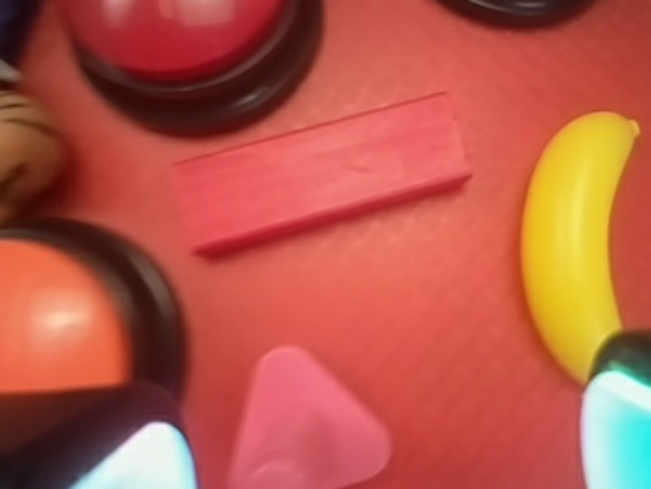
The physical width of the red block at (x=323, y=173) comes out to 31 mm.
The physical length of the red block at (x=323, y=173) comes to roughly 91 mm.
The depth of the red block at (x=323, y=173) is 167 mm.
